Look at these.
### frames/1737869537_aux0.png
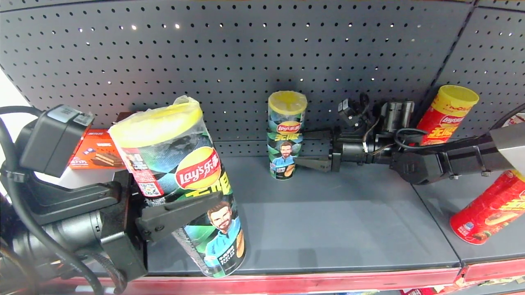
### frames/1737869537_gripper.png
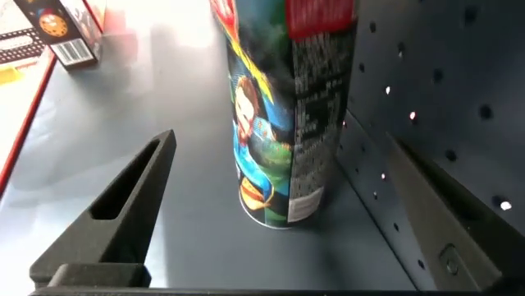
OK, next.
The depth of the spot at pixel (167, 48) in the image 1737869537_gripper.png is 0.373 meters.
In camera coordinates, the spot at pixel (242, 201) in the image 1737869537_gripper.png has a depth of 0.207 meters.
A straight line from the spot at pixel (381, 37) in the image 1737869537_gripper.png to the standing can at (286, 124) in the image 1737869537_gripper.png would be 0.071 meters long.
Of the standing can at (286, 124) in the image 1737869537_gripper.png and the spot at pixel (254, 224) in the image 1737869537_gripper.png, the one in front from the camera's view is the standing can at (286, 124) in the image 1737869537_gripper.png.
